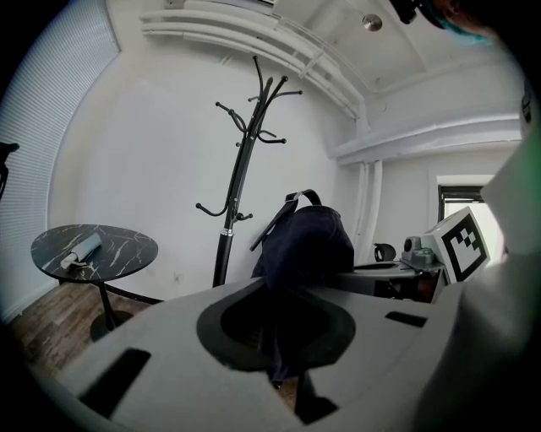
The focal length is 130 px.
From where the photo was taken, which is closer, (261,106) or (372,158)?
(261,106)

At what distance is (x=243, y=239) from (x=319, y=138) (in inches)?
58.72

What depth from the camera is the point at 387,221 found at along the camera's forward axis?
1.060 metres

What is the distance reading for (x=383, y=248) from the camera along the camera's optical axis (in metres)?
0.744

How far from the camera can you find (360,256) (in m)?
1.156

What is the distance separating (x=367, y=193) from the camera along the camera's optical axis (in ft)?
4.137

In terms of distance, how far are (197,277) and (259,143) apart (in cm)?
134.0

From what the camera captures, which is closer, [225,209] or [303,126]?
[225,209]

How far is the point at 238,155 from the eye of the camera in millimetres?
447

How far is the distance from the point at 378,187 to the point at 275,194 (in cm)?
114.7

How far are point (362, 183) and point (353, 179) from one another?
21.4 cm

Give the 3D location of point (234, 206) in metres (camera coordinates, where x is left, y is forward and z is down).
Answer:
(0.125, 0.433, -0.032)

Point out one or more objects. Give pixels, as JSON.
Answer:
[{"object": "bag", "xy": [303, 240]}]

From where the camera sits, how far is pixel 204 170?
0.948 m

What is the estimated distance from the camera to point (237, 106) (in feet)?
3.262

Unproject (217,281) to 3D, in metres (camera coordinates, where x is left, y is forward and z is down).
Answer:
(0.205, 0.441, 0.257)

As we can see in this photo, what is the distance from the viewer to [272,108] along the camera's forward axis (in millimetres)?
1141

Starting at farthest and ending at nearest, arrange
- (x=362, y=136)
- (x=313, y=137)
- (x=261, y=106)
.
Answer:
(x=313, y=137) > (x=362, y=136) > (x=261, y=106)
